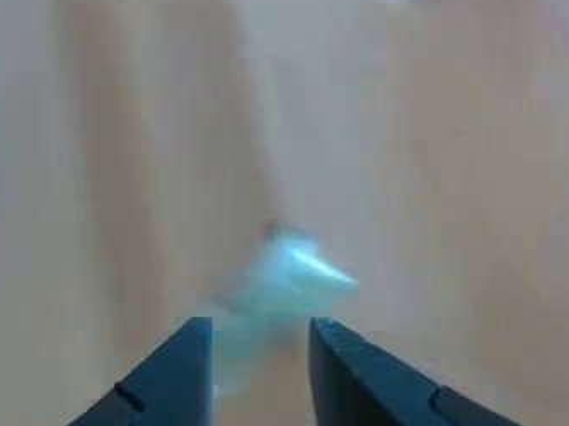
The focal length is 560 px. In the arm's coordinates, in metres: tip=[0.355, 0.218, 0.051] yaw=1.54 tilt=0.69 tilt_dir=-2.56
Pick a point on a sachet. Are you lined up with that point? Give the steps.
Sachet: pixel (278, 282)
Going straight down, the gripper lands at: (341, 349)
Error right in the picture ≈ -0.017 m
Error up in the picture ≈ 0.019 m
Picture right, in the arm's axes = (cos(yaw), sin(yaw)) = (cos(1.54), sin(1.54)) = (0.031, 1.000)
Picture up, in the arm's axes = (-sin(yaw), cos(yaw)) = (-1.000, 0.031)
Move = error right × picture right + error up × picture up = -0.017 × (0.031, 1.000) + 0.019 × (-1.000, 0.031) = (-0.020, -0.016) m
Goal = tip + move = (0.355, 0.218) + (-0.020, -0.016) = (0.335, 0.202) m
Length of the move = √((-0.020)² + (-0.016)²) = 0.026 m
Lined up (within 0.02 m)? 0.026 ≥ 0.02, so no
